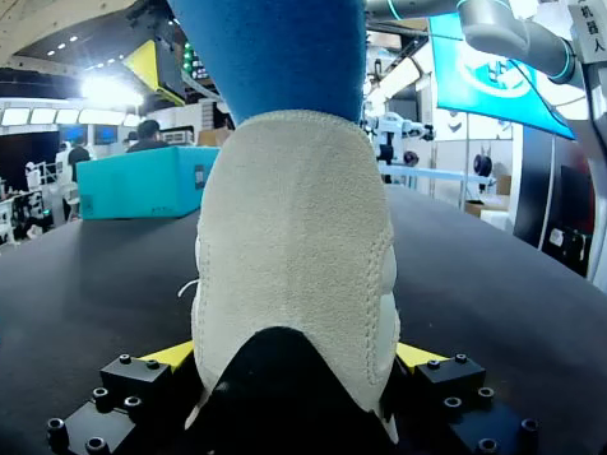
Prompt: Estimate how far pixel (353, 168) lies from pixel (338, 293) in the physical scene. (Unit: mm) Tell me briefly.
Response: That's roughly 33 millimeters.

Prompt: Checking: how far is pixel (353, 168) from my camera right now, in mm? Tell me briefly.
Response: 70 millimeters or so.

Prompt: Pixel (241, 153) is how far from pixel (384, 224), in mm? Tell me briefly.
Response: Looks like 44 millimeters.

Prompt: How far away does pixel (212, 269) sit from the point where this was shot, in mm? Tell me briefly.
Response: Roughly 71 millimeters from the viewpoint.

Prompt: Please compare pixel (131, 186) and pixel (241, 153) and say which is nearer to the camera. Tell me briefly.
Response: pixel (241, 153)

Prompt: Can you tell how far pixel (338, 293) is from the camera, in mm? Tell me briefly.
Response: The camera is 67 millimeters from pixel (338, 293).

